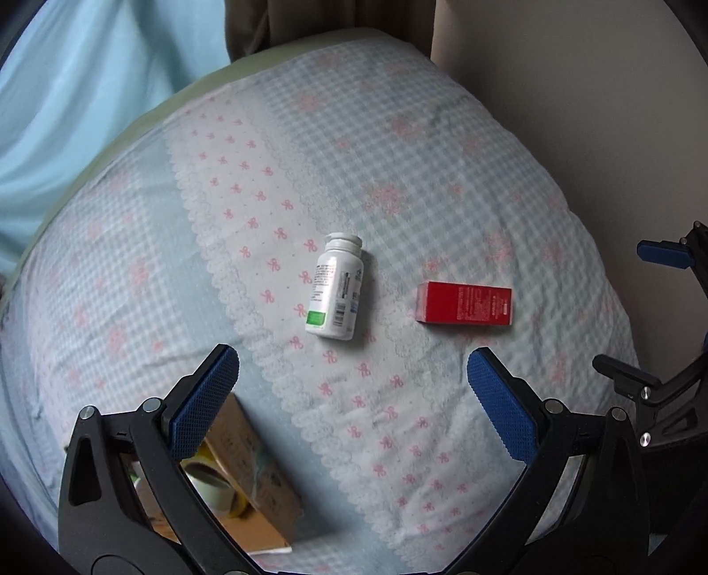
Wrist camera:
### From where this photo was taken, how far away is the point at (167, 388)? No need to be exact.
Relative to the camera, the point at (167, 388) sits at a depth of 262 mm.

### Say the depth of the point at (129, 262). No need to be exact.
Looking through the camera, the point at (129, 262) is about 294 mm away.

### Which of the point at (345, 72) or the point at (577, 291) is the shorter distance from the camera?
In the comparison between the point at (345, 72) and the point at (577, 291), the closer to the camera is the point at (577, 291).

